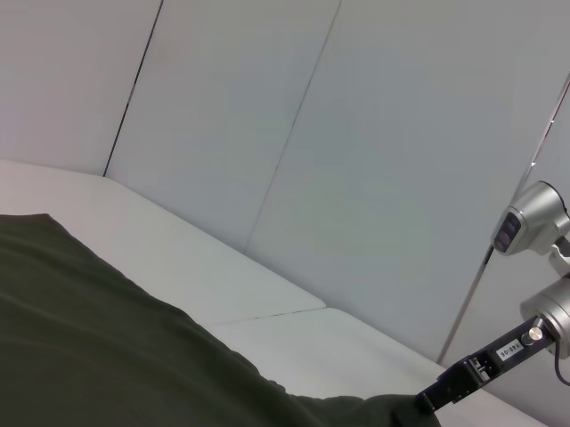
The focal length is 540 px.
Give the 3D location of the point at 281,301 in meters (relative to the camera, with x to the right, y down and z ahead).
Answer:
(0.004, 0.120, 0.773)

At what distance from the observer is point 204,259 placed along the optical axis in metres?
0.827

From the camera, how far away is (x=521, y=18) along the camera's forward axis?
76.1 cm

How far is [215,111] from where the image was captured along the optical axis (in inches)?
39.60

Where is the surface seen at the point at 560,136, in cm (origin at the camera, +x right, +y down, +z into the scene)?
(37.5, -10.8, 73.2)

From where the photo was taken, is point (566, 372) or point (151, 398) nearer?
point (151, 398)

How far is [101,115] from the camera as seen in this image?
3.458 feet

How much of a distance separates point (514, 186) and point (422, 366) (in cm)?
27.8

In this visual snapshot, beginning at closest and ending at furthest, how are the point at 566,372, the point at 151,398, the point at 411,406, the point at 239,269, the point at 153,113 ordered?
1. the point at 151,398
2. the point at 411,406
3. the point at 566,372
4. the point at 239,269
5. the point at 153,113

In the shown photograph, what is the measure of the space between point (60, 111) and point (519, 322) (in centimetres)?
82.4

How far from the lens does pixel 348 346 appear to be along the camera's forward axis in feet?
2.281

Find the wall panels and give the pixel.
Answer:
(356, 161)

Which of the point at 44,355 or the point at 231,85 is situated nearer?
the point at 44,355

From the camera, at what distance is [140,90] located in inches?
42.69

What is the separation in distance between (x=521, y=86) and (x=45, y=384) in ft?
2.270

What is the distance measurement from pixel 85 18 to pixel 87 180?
0.286 meters

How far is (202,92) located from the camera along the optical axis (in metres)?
1.021

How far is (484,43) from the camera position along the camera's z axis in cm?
78.4
